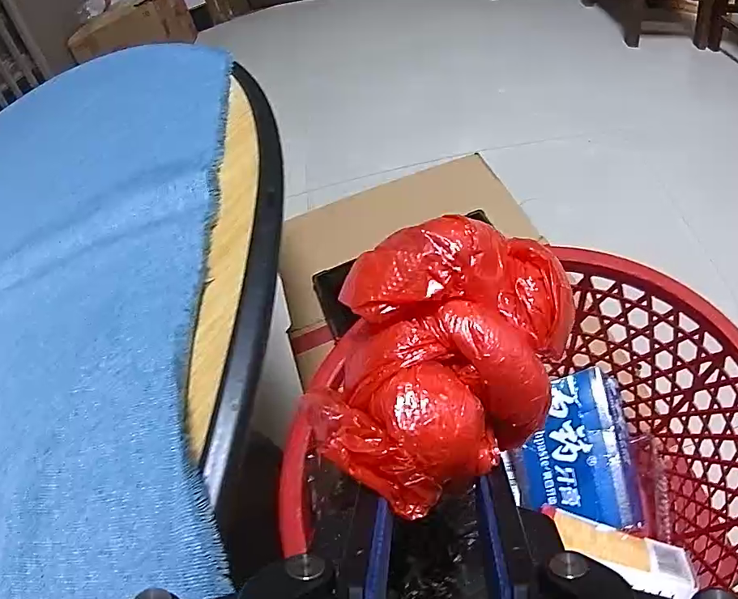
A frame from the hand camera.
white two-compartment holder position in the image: not in the image
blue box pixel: 579,446
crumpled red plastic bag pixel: 454,373
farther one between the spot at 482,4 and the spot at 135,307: the spot at 482,4
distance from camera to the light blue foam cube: not in frame
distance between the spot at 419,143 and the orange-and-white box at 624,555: 119.5 centimetres
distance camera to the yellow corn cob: not visible
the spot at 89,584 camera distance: 15.2 centimetres
